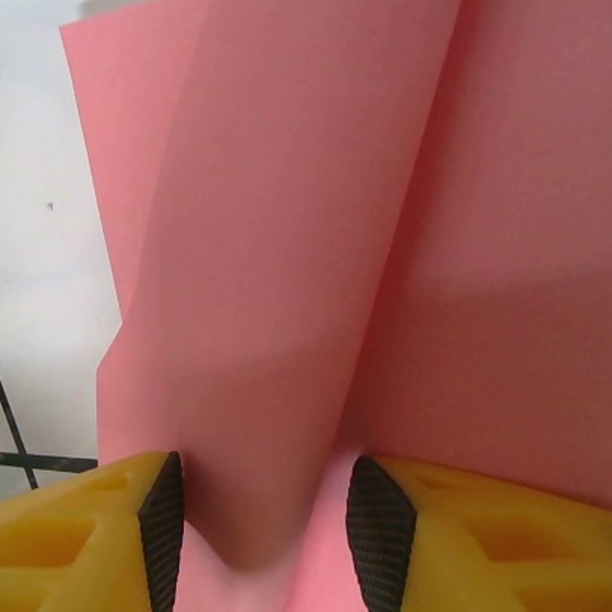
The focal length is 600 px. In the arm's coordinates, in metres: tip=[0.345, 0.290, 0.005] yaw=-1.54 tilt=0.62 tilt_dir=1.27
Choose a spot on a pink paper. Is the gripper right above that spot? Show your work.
Pink paper: pixel (558, 342)
Spot straight below the gripper: (278, 479)
Offset right in the picture ≈ 0.037 m
Offset up in the picture ≈ 0.031 m
Picture right, in the arm's axes = (cos(yaw), sin(yaw)) = (cos(-1.54), sin(-1.54)) = (0.031, -1.000)
Picture up, in the arm's axes = (-sin(yaw), cos(yaw)) = (1.000, 0.031)
Move = offset right × picture right + offset up × picture up = 0.037 × (0.031, -1.000) + 0.031 × (1.000, 0.031) = (0.032, -0.036) m
New position = tip + move = (0.345, 0.290) + (0.032, -0.036) = (0.377, 0.254) m
Length of the move = √(0.032² + (-0.036)²) = 0.048 m
Lined up (within 0.02 m)? 0.048 ≥ 0.02, so no
